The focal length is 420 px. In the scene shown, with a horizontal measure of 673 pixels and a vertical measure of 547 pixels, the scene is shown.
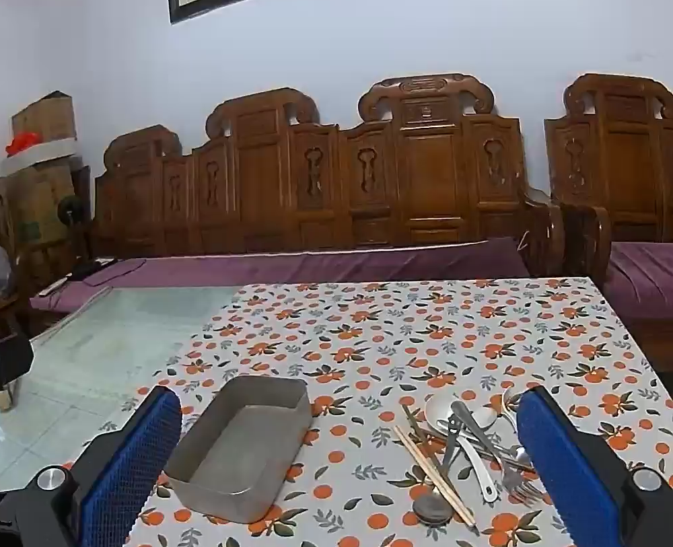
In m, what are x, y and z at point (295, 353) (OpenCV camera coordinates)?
(-0.072, 0.140, 0.718)

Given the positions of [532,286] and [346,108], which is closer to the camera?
[532,286]

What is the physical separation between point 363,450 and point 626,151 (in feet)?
4.893

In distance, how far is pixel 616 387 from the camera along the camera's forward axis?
48.0 centimetres

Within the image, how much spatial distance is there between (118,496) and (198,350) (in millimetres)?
727

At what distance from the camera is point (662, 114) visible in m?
1.172

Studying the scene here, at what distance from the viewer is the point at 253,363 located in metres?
0.700

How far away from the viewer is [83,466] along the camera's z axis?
73 mm

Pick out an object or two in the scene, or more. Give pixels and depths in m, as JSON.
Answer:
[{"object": "small round metal disc", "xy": [431, 511], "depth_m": 0.365}]

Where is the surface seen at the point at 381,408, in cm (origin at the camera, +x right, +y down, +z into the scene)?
(6.1, 18.6, 54.7)

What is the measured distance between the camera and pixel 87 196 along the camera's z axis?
2067 millimetres

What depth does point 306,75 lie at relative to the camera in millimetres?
1577

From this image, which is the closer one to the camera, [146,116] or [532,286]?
[532,286]

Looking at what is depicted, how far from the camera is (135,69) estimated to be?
5.823ft

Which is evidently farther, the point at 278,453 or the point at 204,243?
the point at 204,243

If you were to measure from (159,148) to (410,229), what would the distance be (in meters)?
1.275

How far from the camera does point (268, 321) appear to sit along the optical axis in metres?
0.848

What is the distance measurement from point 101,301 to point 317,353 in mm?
780
